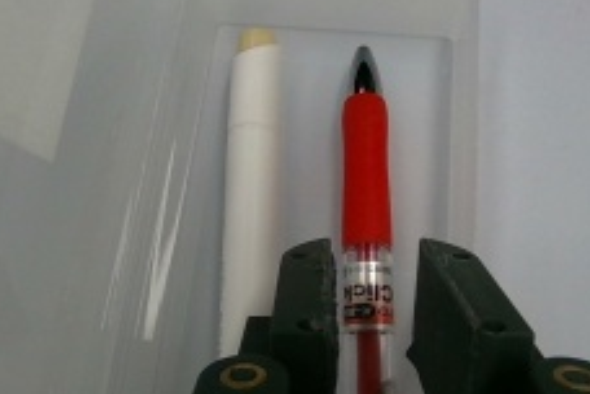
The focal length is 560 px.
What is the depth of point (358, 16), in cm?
15.9
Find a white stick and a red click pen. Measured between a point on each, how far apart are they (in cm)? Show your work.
White stick: at (249, 185), depth ~ 13.2 cm
Red click pen: at (366, 185), depth ~ 11.9 cm
Gap in the image plane ~ 2.6 cm
Depth gap = 13.2 - 11.9 = 1.3 cm
Total distance = sqrt(gap in the image plane**2 + depth gap**2) = sqrt(2.6**2 + 1.3**2) = 2.9 cm
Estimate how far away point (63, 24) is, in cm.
11.3
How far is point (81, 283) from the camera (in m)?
0.14
